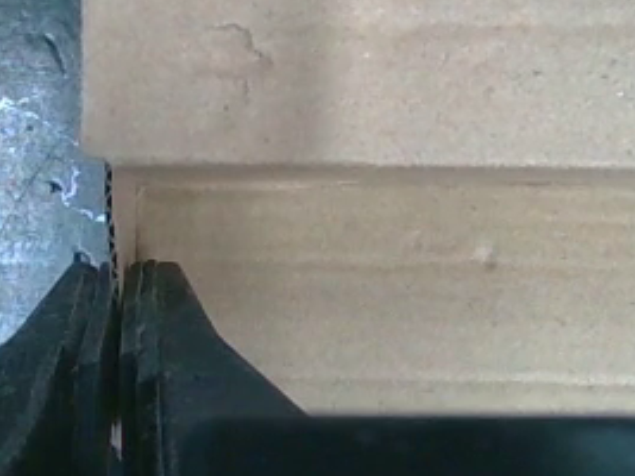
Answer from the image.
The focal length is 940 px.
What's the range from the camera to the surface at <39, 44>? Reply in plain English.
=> I'd say 6.2 inches.
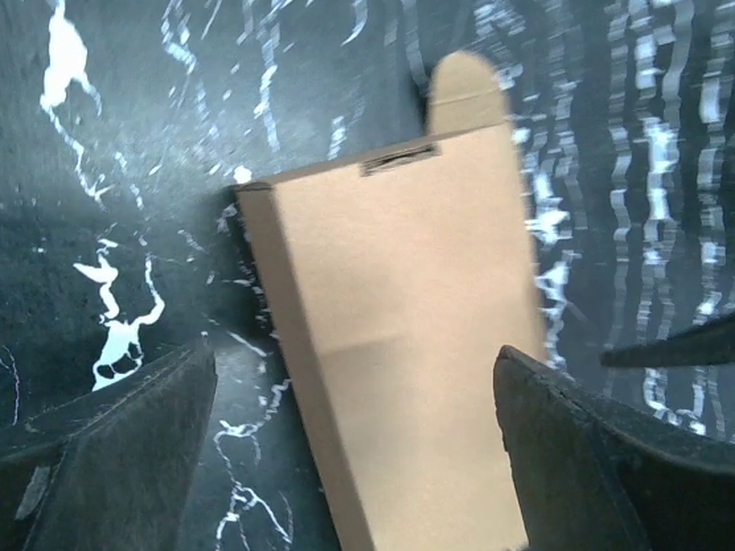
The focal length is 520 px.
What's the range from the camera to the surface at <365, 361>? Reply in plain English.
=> I'd say 6.9 inches.
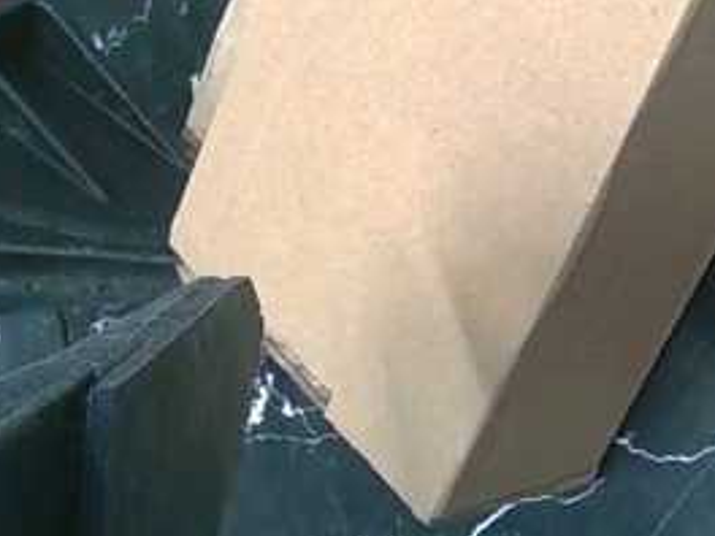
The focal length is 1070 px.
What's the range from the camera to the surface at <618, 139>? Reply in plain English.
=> I'd say 6.0 inches.
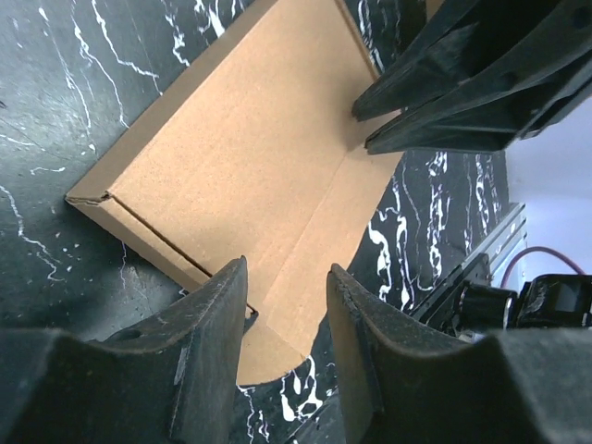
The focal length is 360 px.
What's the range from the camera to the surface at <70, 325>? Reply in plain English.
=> I'd say 6.8 inches.
